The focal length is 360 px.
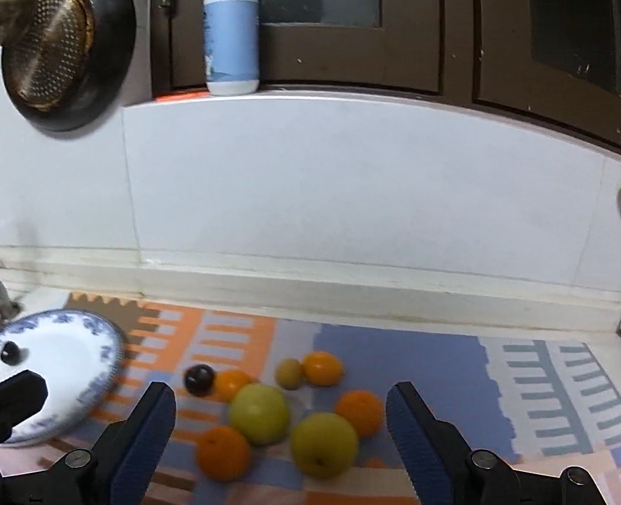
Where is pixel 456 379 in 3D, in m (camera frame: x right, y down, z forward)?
(0.150, 0.125, 0.328)

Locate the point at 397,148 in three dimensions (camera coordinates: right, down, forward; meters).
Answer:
(0.091, -0.109, 0.359)

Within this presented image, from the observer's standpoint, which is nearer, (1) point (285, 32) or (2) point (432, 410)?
(2) point (432, 410)

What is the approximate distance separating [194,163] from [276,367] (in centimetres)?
23.9

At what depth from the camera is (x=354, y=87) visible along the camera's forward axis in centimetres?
39.9

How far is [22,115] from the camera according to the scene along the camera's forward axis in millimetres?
337

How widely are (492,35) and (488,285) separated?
0.316 metres

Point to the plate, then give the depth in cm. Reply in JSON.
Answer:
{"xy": [66, 354], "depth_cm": 31.9}

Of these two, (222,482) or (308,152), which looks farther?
(308,152)

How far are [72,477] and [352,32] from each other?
18.00 inches

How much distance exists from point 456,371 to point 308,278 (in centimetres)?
19.8

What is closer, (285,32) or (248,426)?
(248,426)

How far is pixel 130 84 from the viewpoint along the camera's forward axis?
0.361 m

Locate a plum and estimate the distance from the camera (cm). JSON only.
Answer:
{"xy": [12, 351], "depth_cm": 28.4}

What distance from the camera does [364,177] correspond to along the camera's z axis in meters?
0.376

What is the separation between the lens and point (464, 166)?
1.175 feet

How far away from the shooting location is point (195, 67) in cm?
39.7

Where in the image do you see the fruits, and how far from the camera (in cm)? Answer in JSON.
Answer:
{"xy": [281, 412], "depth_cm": 24.7}

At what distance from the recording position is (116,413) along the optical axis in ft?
0.858

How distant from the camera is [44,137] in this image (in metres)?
0.372
